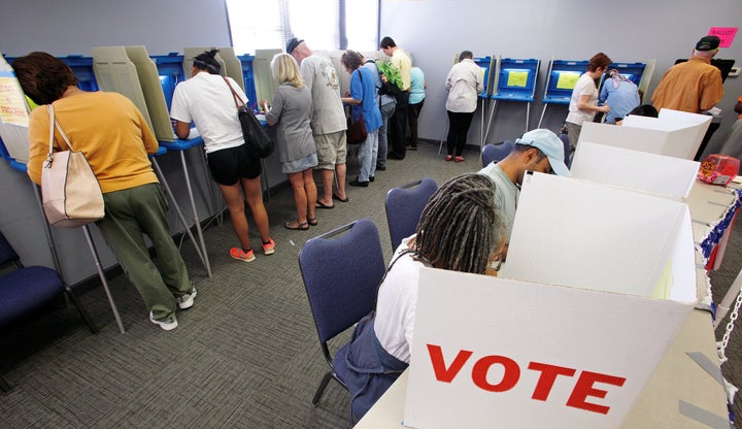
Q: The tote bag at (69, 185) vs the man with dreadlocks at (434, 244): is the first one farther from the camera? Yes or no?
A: yes
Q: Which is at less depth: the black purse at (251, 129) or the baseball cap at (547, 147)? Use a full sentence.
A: In this photo, of the black purse at (251, 129) and the baseball cap at (547, 147), the one closer to the camera is the baseball cap.
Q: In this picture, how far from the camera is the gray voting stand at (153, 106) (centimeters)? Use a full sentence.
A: Along the camera's viewing axis, the gray voting stand at (153, 106) is 254.8 centimeters out.
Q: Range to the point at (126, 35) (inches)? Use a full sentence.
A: The estimated depth of the point at (126, 35) from the camera is 110.4 inches.
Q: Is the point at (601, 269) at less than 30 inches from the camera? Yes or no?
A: no
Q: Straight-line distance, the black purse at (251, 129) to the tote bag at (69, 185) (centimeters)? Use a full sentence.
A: The black purse at (251, 129) and the tote bag at (69, 185) sit about 106.8 centimeters from each other.
